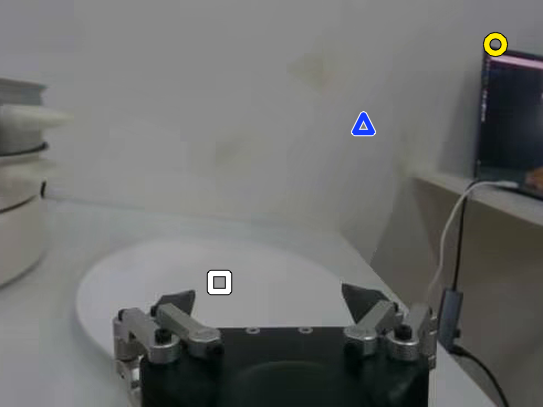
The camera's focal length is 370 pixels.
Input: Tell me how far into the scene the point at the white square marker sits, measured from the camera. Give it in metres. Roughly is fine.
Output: 0.47
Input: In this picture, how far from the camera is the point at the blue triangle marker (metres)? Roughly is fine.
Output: 0.74
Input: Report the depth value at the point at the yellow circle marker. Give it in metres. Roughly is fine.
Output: 0.74
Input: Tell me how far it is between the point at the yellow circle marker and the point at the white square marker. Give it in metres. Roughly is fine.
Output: 0.71
